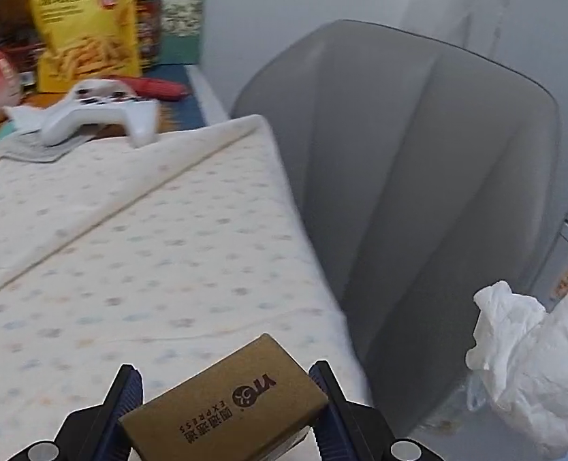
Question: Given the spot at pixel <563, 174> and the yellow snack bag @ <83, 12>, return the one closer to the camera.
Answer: The yellow snack bag @ <83, 12>, by the look of it.

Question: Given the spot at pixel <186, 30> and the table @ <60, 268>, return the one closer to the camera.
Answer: The table @ <60, 268>, by the look of it.

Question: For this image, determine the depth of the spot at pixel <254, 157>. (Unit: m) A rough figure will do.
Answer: Depth: 0.48 meters.

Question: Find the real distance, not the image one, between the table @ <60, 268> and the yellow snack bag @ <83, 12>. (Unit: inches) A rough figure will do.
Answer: 21 inches or so.

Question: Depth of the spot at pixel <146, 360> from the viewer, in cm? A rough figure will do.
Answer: Approximately 23 centimeters.

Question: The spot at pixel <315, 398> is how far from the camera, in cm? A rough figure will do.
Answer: Looks like 10 centimeters.

